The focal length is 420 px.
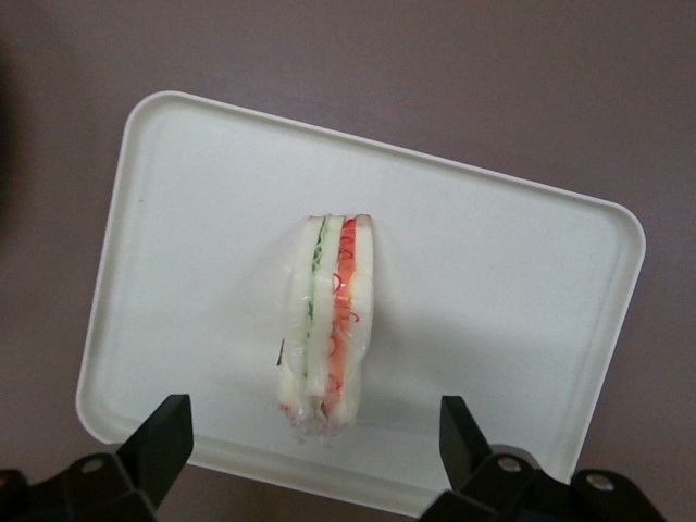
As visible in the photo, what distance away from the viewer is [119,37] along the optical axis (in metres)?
0.297

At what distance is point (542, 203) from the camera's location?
0.305 meters

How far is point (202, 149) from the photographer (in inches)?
11.92

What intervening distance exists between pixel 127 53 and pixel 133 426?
0.277 m

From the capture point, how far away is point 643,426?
32.2 centimetres

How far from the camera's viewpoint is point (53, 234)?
1.024 ft

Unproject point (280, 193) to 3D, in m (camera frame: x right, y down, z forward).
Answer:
(-0.051, -0.053, 0.306)

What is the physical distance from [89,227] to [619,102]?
39.5 cm

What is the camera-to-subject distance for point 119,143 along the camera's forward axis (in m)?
0.305

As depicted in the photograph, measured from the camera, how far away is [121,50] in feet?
0.977

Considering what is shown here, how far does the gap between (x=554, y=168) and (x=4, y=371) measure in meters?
0.440

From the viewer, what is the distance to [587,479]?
0.320 feet

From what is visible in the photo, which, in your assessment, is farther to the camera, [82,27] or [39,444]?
[39,444]

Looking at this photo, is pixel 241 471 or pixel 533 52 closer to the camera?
pixel 533 52

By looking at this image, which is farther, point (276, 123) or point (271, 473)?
point (271, 473)

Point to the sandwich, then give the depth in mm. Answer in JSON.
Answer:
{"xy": [327, 326], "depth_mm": 241}

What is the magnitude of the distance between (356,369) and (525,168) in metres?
0.188

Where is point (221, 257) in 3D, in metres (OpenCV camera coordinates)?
(-0.096, -0.007, 0.311)
